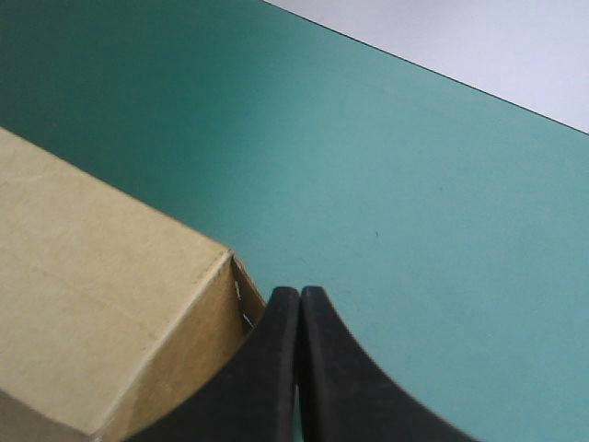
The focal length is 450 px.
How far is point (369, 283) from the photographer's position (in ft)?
1.437

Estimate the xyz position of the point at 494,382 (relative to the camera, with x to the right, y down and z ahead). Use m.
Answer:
(0.181, 0.165, 0.413)

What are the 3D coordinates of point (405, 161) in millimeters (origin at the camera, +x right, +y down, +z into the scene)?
(120, -41, 490)

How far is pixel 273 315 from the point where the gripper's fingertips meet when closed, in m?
0.024

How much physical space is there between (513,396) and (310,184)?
269mm

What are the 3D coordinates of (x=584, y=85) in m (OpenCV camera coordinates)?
(0.343, -0.135, 0.541)

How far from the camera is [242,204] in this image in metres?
0.457

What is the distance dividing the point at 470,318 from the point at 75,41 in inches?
19.97

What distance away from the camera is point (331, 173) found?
0.478m

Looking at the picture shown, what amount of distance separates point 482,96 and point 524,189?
0.119 m

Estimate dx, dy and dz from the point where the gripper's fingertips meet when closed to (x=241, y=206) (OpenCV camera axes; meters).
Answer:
(-0.054, -0.025, 0.334)

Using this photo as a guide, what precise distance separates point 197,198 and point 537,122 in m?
0.389

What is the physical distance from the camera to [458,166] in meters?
0.492

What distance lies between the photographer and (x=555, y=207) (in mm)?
483

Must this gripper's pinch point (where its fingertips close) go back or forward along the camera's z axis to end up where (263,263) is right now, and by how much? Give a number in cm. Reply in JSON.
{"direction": "forward", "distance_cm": 31.5}

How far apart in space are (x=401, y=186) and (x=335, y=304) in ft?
0.472

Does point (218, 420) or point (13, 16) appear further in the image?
point (13, 16)

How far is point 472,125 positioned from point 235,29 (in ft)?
0.965

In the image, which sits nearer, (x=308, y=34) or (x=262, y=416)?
(x=262, y=416)

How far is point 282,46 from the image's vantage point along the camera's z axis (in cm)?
53.1

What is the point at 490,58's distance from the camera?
54.5 centimetres

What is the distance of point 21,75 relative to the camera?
1.608ft

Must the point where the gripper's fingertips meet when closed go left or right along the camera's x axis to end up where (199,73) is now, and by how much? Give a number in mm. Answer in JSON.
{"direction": "left", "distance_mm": 106}

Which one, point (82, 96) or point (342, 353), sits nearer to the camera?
point (342, 353)

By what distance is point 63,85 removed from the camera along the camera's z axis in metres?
0.490
